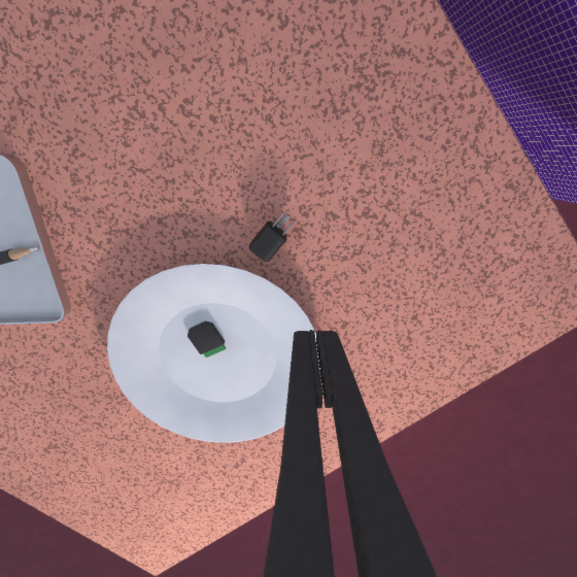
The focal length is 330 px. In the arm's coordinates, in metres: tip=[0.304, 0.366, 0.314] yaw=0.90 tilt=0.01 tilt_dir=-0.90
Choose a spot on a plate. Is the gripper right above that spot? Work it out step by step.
Plate: pixel (193, 380)
Where the gripper would land: (301, 220)
Gap right in the picture ≈ -0.131 m
Gap up in the picture ≈ -0.200 m
Picture right, in the arm's axes = (cos(yaw), sin(yaw)) = (cos(0.90), sin(0.90)) = (0.622, 0.783)
Picture up, in the arm's axes = (-sin(yaw), cos(yaw)) = (-0.783, 0.622)
Move = gap right × picture right + gap up × picture up = -0.131 × (0.622, 0.783) + (-0.200) × (-0.783, 0.622) = (0.075, -0.227) m
Goal = tip + move = (0.304, 0.366) + (0.075, -0.227) = (0.379, 0.139) m
Distance to move = √(0.075² + (-0.227)²) = 0.239 m
Lined up (within 0.02 m)? 0.239 ≥ 0.02, so no
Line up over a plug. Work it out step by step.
Plug: pixel (270, 238)
Where the gripper would land: (301, 220)
Gap right in the picture ≈ -0.030 m
Gap up in the picture ≈ -0.012 m
Picture right, in the arm's axes = (cos(yaw), sin(yaw)) = (cos(0.90), sin(0.90)) = (0.622, 0.783)
Picture up, in the arm's axes = (-sin(yaw), cos(yaw)) = (-0.783, 0.622)
Move = gap right × picture right + gap up × picture up = -0.030 × (0.622, 0.783) + (-0.012) × (-0.783, 0.622) = (-0.009, -0.031) m
Goal = tip + move = (0.304, 0.366) + (-0.009, -0.031) = (0.295, 0.335) m
Distance to move = √((-0.009)² + (-0.031)²) = 0.032 m
Lined up before moving (within 0.02 m)? 0.032 ≥ 0.02, so no
